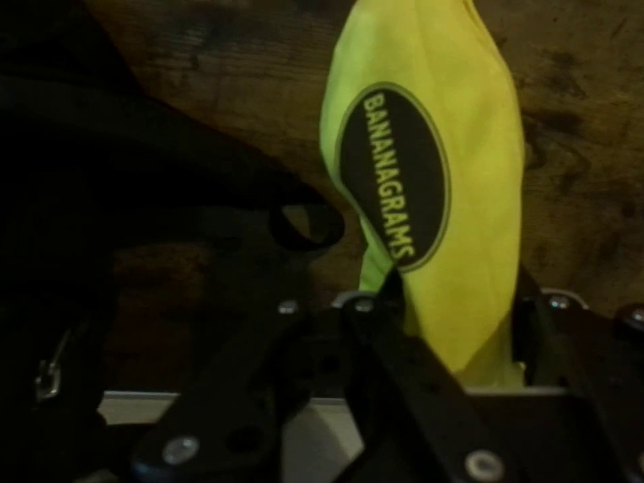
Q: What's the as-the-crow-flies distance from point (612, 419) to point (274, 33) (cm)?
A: Somewhere around 27 centimeters.
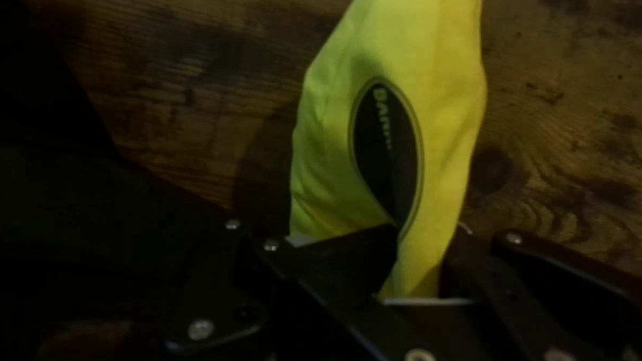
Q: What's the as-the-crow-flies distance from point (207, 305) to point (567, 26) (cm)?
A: Somewhere around 21 centimeters.
